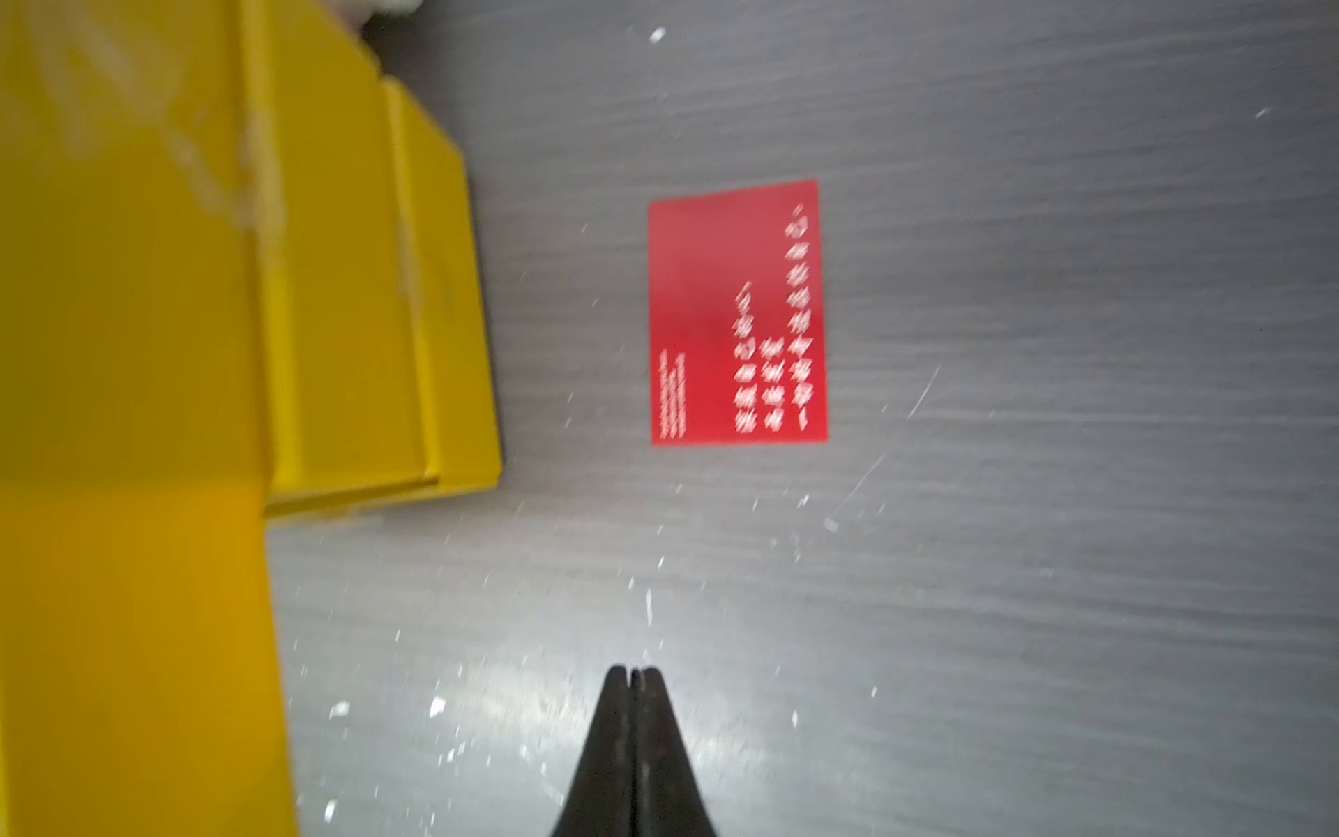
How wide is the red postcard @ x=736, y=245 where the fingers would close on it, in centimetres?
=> Looks like 9.9 cm.
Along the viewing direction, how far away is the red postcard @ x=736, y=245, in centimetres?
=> Somewhere near 27.5 cm.
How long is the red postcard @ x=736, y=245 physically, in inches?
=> Around 5.5 in long.
